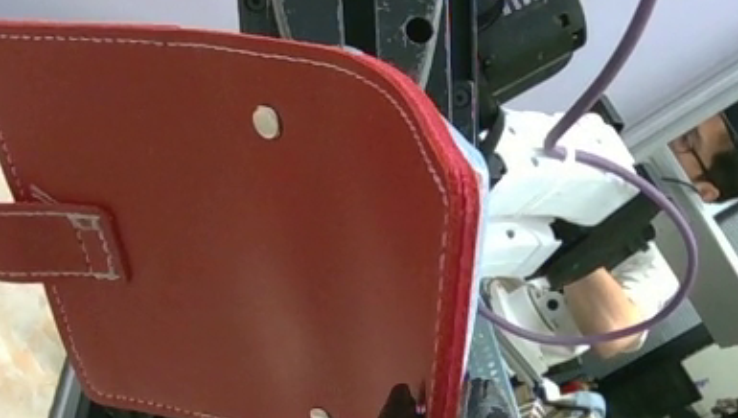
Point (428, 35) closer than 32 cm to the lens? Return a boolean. True
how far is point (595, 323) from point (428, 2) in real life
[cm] 45.5 cm.
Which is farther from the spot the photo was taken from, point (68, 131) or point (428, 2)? Point (428, 2).
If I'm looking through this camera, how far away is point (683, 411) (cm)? 408.2 cm.
